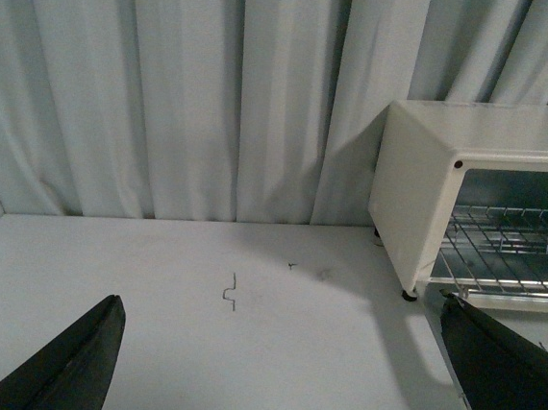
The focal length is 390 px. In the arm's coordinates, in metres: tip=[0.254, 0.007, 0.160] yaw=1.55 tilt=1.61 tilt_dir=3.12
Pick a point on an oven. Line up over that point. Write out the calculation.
Oven: pixel (413, 183)
Spot straight below the gripper: below the picture
Gap right in the picture ≈ 0.190 m
Gap up in the picture ≈ 0.313 m
Picture right, in the arm's axes = (cos(yaw), sin(yaw)) = (cos(1.55), sin(1.55)) = (0.021, 1.000)
Picture up, in the arm's axes = (-sin(yaw), cos(yaw)) = (-1.000, 0.021)
Move = gap right × picture right + gap up × picture up = 0.190 × (0.021, 1.000) + 0.313 × (-1.000, 0.021) = (-0.309, 0.197) m
New position = tip + move = (0.254, 0.007) + (-0.309, 0.197) = (-0.055, 0.204) m
Length of the move = √((-0.309)² + 0.197²) = 0.366 m
Lined up already (within 0.02 m)? 0.366 ≥ 0.02, so no
